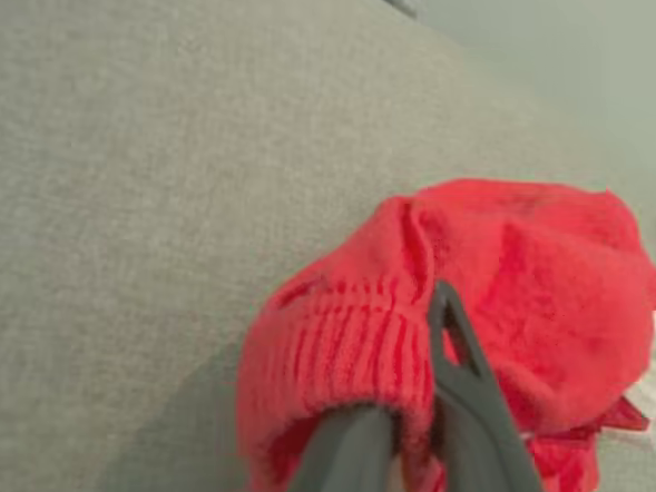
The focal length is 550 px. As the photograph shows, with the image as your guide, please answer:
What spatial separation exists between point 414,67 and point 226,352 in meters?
0.237

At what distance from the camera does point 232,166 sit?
0.728ft

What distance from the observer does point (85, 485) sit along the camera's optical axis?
0.149 metres

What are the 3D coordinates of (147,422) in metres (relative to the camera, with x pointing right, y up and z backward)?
(-0.053, -0.052, -0.163)

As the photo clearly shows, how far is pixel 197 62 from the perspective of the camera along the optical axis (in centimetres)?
24.1

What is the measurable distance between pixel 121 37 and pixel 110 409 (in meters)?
0.147

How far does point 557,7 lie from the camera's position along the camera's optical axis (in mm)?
687

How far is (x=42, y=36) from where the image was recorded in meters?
0.208

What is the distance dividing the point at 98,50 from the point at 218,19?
6.7 centimetres

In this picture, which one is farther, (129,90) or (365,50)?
(365,50)

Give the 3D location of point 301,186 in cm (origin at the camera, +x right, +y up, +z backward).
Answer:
(-1.1, 2.5, -23.5)

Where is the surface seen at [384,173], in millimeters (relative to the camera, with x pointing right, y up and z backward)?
(29, 36, -268)

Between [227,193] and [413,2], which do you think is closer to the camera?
[227,193]

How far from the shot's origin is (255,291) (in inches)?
7.87

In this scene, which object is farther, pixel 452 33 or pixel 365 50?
pixel 452 33

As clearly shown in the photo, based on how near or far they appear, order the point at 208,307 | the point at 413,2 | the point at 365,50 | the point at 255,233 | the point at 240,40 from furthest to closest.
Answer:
the point at 413,2, the point at 365,50, the point at 240,40, the point at 255,233, the point at 208,307

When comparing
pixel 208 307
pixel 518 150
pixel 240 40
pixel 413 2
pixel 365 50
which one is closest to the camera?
pixel 208 307

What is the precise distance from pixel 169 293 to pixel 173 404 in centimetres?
3.7

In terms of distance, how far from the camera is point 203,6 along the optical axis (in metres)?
0.263

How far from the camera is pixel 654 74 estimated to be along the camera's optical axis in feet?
2.491

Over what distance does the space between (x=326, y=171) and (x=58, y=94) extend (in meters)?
0.106

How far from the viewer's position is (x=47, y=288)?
0.547ft

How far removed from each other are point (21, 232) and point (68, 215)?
0.014 meters
